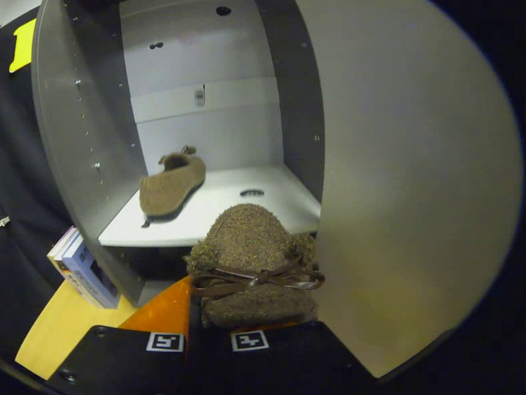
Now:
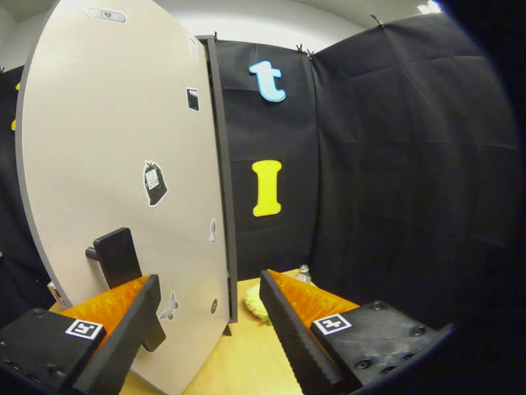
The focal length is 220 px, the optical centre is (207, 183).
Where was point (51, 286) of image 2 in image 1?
[52, 256]
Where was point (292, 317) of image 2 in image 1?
on the gripper
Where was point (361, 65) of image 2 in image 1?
out of view
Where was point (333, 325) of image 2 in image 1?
on the gripper
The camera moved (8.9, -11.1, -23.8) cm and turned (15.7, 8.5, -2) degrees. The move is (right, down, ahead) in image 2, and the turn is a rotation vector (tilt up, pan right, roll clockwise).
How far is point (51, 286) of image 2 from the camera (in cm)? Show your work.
In image 1: (52, 256)
Lens distortion: too large to triangulate
Depth ≈ 51.7 cm
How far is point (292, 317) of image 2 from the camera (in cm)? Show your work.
In image 1: it moves with the camera, so can't triangulate
Depth ≈ 8.6 cm
